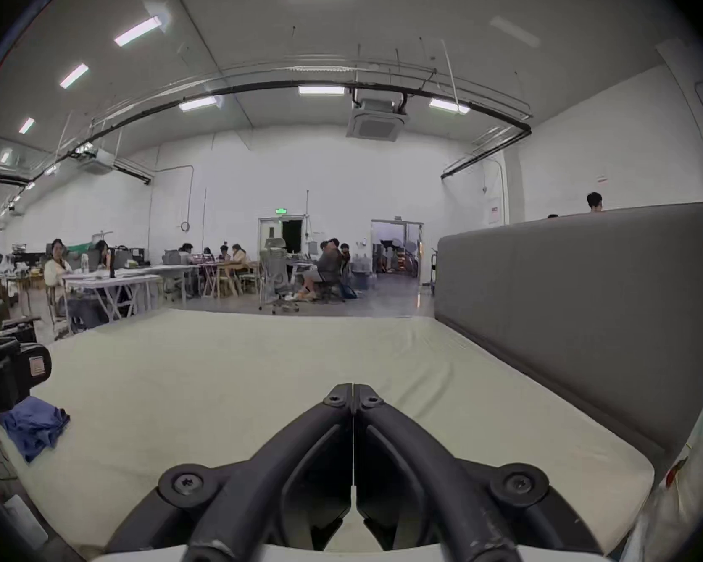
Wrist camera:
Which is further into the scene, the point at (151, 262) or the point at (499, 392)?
Probably the point at (151, 262).
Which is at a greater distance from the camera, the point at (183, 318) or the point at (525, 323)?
The point at (183, 318) is further.
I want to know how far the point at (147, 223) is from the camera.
That's 6.24 metres.
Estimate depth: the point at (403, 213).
Close to 7.24 metres.
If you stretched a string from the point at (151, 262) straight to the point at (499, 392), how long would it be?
9.46 metres
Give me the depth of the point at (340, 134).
It's about 6.79 metres away.
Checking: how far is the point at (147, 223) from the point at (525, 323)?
Around 9.80 metres, point to point.
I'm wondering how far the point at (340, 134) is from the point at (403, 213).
It's about 3.31 metres.
